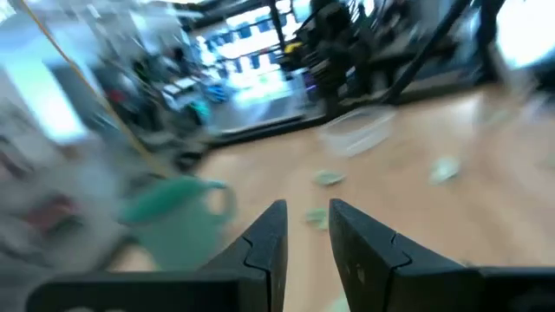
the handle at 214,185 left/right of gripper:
left
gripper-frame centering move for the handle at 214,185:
left: 0.10 metres, then down: 0.12 metres
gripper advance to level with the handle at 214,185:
0.26 metres
